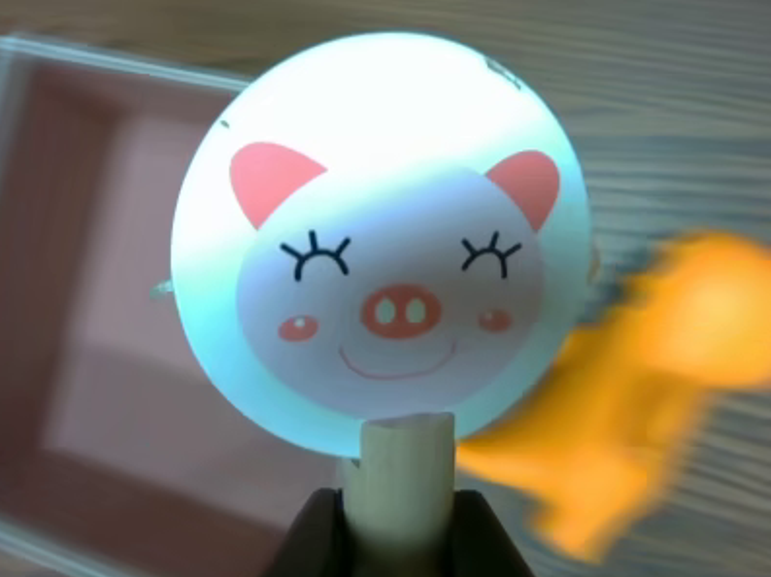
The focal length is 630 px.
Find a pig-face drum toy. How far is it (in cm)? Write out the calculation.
Location: (383, 241)
Opposite edges: (342, 38), (410, 413)
Size in pixels = sqrt((410 - 342)^2 + (413 - 38)^2) = 381 px
Physical size ≈ 4.4 cm
Depth = focal length * physical size / size in pixels = 630 * 4.4 / 381 = 7.3 cm
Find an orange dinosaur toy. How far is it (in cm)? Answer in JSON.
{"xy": [705, 335], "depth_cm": 22.8}
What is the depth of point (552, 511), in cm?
23.6
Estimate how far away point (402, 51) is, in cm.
6.8
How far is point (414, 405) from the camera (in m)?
0.08
